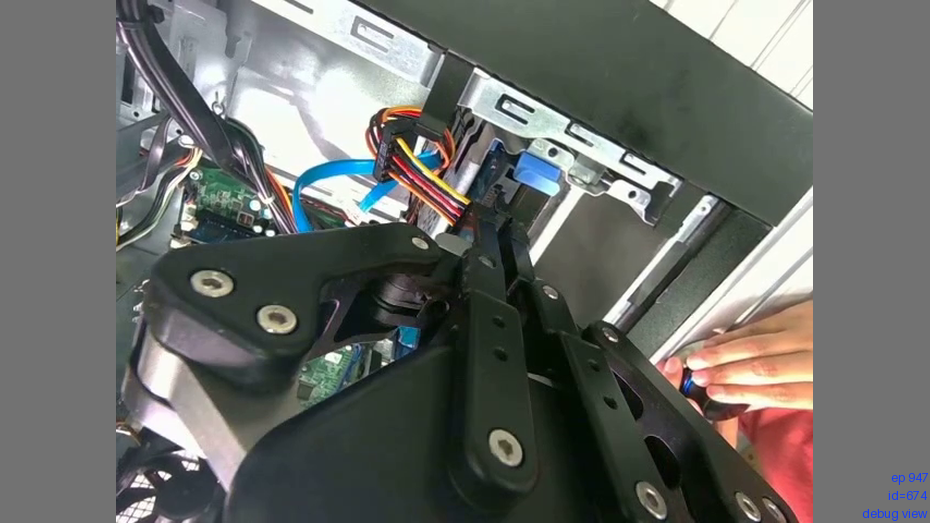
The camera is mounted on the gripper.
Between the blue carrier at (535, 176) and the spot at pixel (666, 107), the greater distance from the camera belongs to the blue carrier at (535, 176).
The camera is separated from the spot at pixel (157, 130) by 21 cm.
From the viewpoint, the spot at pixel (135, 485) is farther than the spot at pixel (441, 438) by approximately 27 cm.
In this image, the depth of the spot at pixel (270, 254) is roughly 8 cm.
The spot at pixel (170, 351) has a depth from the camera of 7 cm.
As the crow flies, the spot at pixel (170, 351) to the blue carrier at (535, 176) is 12 cm.
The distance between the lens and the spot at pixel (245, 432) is 6 cm.
